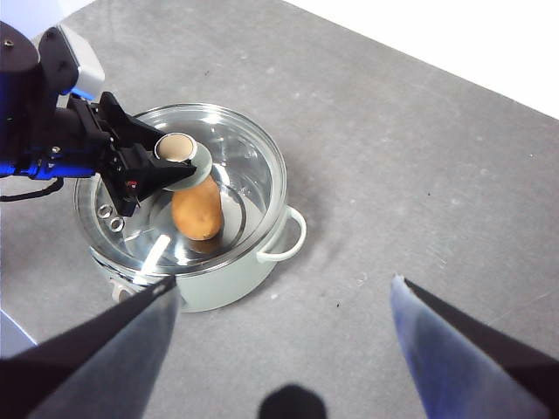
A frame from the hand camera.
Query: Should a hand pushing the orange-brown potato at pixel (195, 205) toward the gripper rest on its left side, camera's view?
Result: yes
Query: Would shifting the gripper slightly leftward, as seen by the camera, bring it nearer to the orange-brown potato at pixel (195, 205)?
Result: yes
